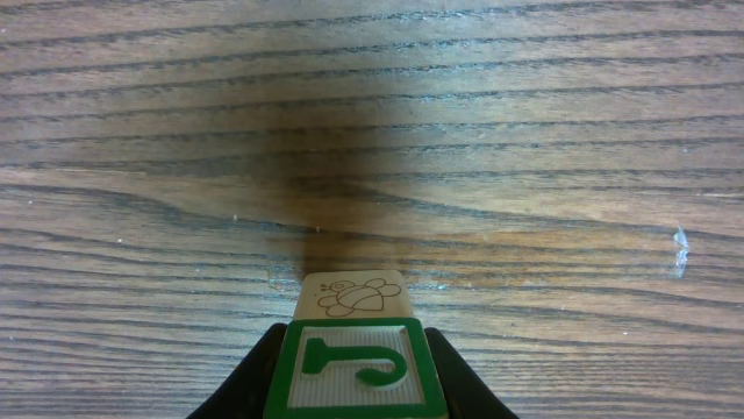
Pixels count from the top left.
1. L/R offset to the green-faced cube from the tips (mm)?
2 mm left
